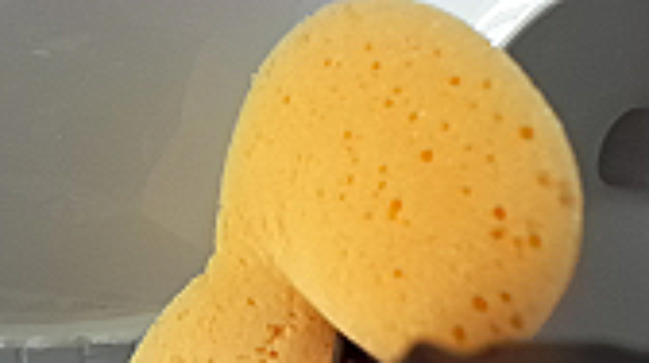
Work out how far point <113, 310> is from the camera's viewpoint.
25.4 cm.
Please report the distance between the lens and point <48, 334>.
23.1 cm.
Kindly provide the distance between point <168, 276> and point <56, 330>.
7.8 cm.
